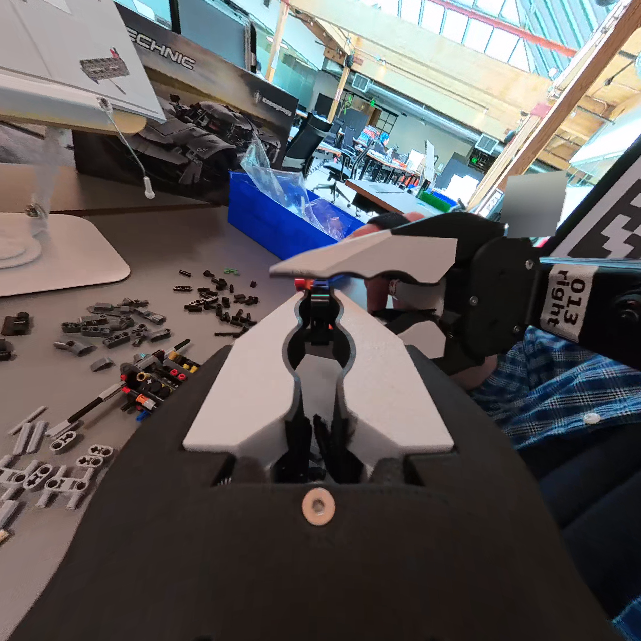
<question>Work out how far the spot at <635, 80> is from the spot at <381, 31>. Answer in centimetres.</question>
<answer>392 cm</answer>
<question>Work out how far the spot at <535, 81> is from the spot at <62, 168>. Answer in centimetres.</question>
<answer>673 cm</answer>
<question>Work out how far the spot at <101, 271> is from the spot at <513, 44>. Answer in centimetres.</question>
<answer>686 cm</answer>
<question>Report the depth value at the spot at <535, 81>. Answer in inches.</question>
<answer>175 in</answer>
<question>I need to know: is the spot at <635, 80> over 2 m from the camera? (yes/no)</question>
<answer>Yes</answer>
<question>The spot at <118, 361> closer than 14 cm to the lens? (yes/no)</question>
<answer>No</answer>
